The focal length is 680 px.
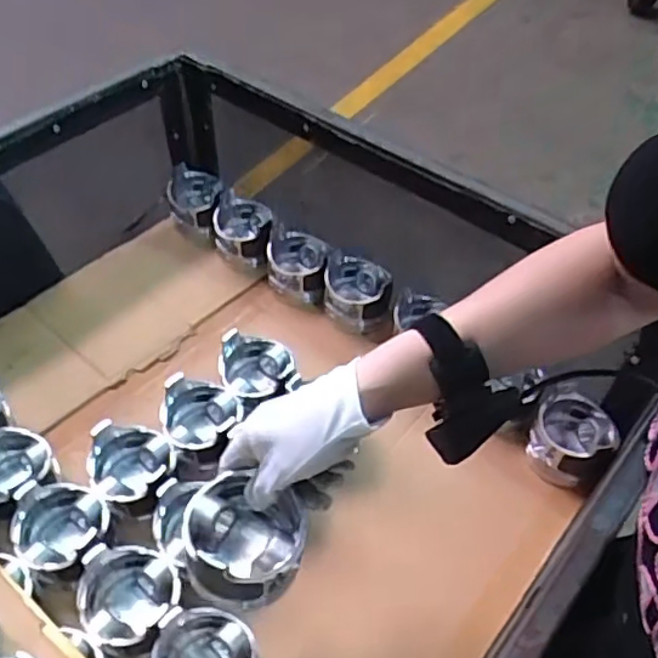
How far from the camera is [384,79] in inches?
86.46

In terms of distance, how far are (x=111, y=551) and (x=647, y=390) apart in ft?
1.97

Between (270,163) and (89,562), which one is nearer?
(89,562)

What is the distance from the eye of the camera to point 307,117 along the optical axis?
2.713 feet

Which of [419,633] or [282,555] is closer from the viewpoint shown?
[282,555]

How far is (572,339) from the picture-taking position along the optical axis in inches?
18.73

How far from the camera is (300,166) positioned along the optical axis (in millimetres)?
1816

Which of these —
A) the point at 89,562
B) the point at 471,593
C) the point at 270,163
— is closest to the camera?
the point at 89,562

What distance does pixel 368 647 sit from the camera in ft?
2.02

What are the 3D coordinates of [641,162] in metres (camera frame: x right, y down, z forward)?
(0.171, -0.091, 0.375)

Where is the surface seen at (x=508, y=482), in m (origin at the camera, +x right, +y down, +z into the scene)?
(0.198, 0.170, 0.742)

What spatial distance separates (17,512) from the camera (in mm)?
611

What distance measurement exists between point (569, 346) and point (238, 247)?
1.794 ft

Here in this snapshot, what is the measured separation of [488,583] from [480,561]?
23 mm

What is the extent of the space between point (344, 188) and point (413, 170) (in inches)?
47.85

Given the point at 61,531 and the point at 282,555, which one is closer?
the point at 282,555

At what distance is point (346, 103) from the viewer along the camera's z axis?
83.78 inches

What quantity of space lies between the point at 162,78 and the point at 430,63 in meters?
1.58

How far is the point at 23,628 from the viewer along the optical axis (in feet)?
1.78

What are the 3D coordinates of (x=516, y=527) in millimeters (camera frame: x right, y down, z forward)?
(198, 209, 705)

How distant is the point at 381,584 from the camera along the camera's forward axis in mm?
656

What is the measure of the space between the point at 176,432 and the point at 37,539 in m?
0.17

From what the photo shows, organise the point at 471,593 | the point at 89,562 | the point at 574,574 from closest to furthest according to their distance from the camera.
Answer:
the point at 574,574, the point at 89,562, the point at 471,593
